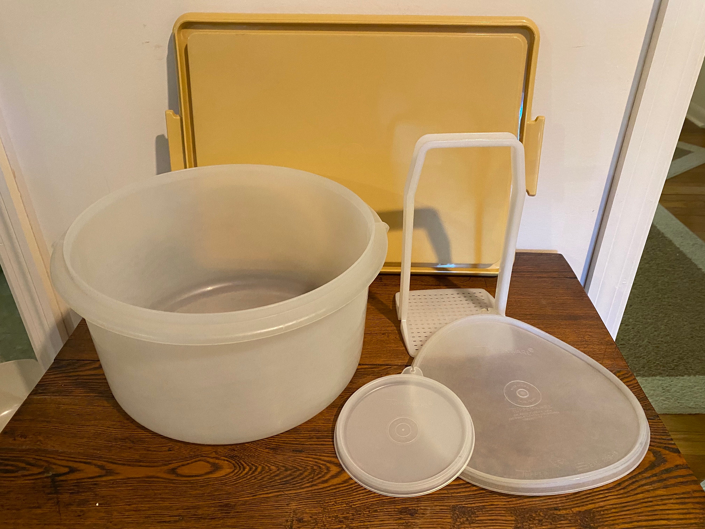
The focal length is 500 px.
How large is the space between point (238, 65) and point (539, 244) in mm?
489

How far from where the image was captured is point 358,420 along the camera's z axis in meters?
0.49

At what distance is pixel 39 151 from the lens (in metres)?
0.69

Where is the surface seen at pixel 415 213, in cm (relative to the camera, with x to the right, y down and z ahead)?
(8, -7, 66)

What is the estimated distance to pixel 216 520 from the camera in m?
0.41

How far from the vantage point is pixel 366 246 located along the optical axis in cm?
50

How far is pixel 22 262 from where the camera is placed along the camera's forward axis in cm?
74

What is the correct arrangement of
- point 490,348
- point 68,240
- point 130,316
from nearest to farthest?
1. point 130,316
2. point 68,240
3. point 490,348

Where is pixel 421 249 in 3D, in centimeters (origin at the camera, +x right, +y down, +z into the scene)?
(9, -2, 68)

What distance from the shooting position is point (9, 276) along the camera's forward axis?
0.75 metres

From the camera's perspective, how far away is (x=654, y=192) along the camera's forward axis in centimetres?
69

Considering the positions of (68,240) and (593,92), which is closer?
(68,240)

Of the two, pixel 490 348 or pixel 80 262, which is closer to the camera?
pixel 80 262

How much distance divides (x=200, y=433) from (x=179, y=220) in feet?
0.88

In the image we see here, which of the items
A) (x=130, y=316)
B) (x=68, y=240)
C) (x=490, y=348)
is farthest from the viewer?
(x=490, y=348)

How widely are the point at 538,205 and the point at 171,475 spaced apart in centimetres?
57

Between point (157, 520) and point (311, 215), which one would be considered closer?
point (157, 520)

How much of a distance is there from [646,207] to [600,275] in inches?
4.8

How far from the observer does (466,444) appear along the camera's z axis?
1.48 ft

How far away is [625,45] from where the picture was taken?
604 millimetres

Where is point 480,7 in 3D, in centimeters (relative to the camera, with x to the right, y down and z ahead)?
(15, -30, 59)

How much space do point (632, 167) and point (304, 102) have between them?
44cm

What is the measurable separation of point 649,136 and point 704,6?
15cm
